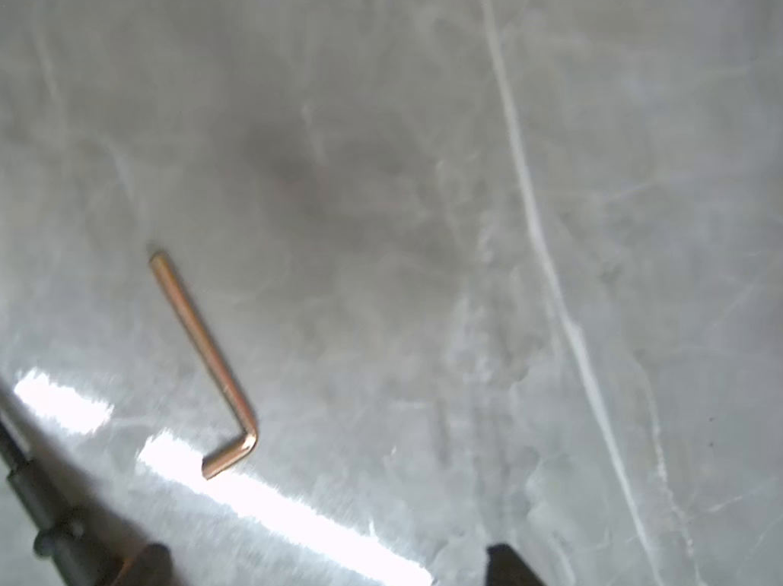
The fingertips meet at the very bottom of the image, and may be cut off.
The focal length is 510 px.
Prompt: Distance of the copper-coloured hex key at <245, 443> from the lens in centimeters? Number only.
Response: 17.4

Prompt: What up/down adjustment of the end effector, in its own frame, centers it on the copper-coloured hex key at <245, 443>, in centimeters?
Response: down 3.4

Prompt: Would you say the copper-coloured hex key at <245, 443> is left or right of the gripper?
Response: left

